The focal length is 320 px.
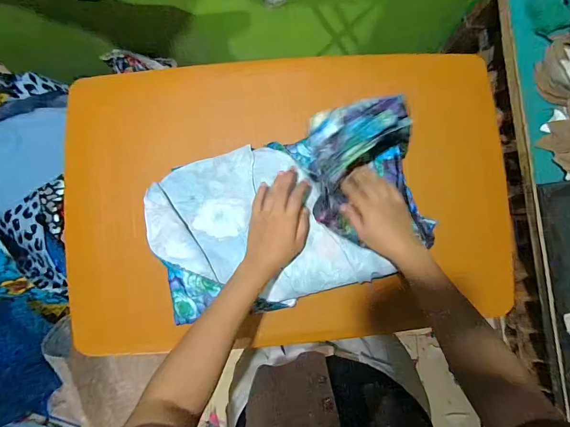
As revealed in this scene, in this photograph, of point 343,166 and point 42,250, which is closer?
point 343,166

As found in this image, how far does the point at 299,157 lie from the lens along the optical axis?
51.5cm

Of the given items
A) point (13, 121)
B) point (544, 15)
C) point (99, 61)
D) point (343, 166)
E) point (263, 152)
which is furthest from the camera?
point (99, 61)

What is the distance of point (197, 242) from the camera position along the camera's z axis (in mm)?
483

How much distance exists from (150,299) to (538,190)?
2.797 ft

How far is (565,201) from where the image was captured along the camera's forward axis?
2.020ft

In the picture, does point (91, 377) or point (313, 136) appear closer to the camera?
point (313, 136)

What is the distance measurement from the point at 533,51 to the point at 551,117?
0.141 meters

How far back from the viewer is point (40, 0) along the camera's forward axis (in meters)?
0.914

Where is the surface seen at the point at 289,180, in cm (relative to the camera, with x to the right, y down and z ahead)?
(0.8, -4.7, 46.7)

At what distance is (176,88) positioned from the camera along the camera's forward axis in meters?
0.638

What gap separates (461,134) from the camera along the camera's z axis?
1.807ft

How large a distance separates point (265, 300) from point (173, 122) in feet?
1.350

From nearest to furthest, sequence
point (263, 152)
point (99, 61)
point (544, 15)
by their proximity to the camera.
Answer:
point (263, 152)
point (544, 15)
point (99, 61)

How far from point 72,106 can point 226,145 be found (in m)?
0.279

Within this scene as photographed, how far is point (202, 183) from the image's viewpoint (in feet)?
1.645

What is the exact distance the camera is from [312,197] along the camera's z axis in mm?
501

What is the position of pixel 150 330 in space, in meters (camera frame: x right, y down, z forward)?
(-0.289, 0.256, 0.715)

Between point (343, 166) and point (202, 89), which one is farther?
point (202, 89)

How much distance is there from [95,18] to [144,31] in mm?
133

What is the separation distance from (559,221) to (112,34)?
1.300m

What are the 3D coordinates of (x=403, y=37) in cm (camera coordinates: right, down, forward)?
(38.5, -56.9, 101.0)

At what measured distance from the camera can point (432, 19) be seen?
925 millimetres
